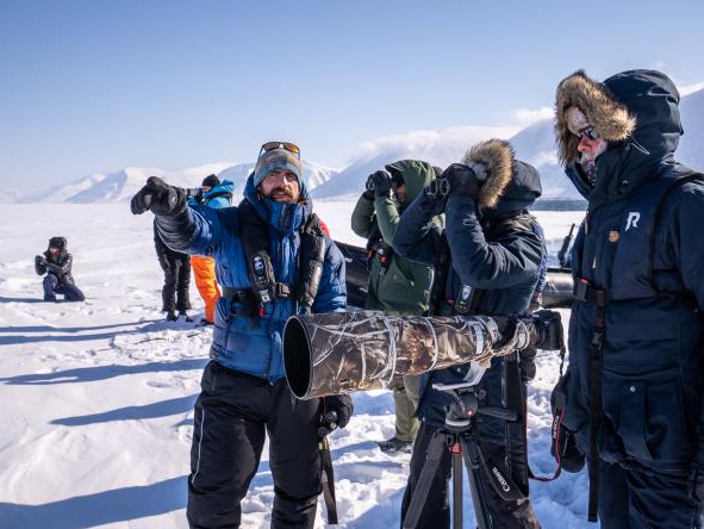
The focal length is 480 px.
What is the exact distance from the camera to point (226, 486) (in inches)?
88.5

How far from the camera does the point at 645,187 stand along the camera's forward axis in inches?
67.4

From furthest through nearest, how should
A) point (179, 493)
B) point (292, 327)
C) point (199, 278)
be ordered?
1. point (199, 278)
2. point (179, 493)
3. point (292, 327)

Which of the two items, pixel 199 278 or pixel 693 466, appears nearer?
pixel 693 466

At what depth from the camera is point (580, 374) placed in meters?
1.91

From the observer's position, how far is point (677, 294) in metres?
1.61

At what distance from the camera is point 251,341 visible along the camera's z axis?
2.38m

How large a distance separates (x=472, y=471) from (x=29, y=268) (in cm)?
1433

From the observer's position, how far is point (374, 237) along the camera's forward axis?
13.6 feet

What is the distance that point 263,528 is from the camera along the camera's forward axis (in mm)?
2917

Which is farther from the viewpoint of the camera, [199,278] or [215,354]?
[199,278]

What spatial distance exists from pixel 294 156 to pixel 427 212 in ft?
2.73

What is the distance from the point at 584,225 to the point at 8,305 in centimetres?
978

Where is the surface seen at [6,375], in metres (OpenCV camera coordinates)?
(-3.74, 1.21, 5.23)

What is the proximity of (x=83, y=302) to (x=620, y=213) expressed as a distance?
9794mm

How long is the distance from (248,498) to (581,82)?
121 inches

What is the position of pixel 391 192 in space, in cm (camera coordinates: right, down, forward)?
(31, -56, 375)

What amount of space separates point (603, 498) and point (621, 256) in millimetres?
981

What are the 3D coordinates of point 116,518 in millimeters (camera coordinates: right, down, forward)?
(-1459, 1572, 2988)

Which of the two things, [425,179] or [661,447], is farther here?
[425,179]

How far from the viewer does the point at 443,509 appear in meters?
2.47

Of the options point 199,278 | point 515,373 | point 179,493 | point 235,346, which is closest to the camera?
point 515,373

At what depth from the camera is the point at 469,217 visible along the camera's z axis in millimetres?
2304
